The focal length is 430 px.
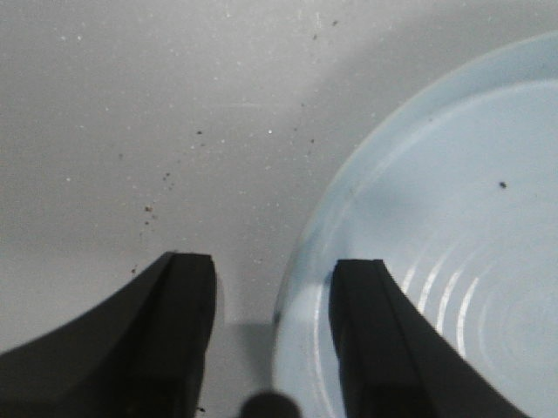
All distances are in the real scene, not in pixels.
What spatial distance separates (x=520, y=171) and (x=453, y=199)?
2.2 centimetres

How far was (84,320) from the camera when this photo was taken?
0.265 feet

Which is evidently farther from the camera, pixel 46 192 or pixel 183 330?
pixel 46 192

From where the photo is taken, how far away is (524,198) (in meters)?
0.135

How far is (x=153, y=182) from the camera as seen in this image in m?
0.133

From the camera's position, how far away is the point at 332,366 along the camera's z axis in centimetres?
14.0

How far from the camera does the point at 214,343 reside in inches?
5.50

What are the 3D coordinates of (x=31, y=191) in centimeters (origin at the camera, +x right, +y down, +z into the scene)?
(-7.6, 0.0, 13.2)

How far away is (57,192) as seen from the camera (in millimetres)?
132

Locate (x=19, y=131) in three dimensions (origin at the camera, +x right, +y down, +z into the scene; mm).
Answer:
(-78, -17, 130)

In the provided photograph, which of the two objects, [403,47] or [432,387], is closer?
[432,387]

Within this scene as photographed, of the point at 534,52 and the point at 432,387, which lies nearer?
the point at 432,387

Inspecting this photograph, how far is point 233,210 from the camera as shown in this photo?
5.29 inches

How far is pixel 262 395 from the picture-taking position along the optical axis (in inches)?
5.40

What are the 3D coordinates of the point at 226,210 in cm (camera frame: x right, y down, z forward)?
(-1.7, 0.6, 13.4)

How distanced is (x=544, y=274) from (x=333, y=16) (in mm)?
105

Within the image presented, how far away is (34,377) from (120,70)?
0.092 m

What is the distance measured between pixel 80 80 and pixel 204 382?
10.3 centimetres

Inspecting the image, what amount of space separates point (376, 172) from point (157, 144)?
0.068m

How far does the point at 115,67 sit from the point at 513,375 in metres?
0.160

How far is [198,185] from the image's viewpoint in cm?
13.3
